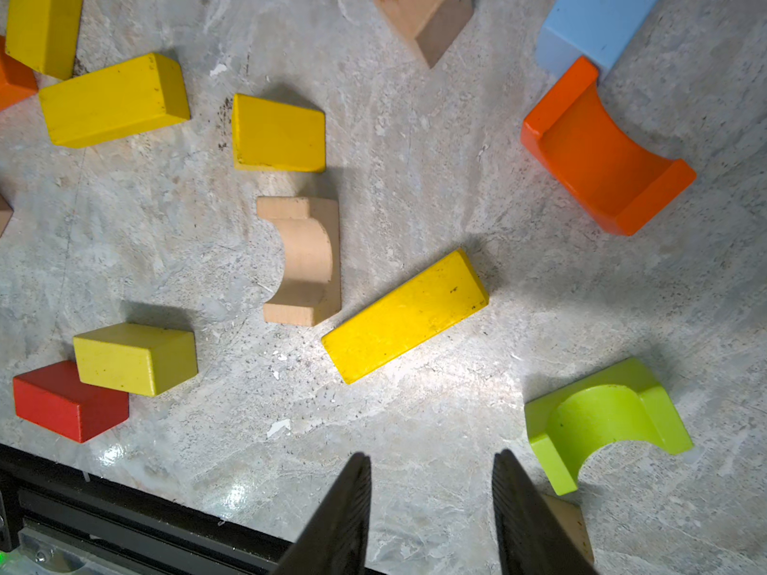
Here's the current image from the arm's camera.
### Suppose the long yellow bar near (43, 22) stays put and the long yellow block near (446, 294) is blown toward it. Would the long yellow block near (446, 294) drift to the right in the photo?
no

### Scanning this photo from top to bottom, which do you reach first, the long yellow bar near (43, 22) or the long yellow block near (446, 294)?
the long yellow bar

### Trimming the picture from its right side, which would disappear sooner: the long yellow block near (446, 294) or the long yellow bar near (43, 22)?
the long yellow block

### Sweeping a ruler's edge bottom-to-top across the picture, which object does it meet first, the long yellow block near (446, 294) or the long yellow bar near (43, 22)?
the long yellow block

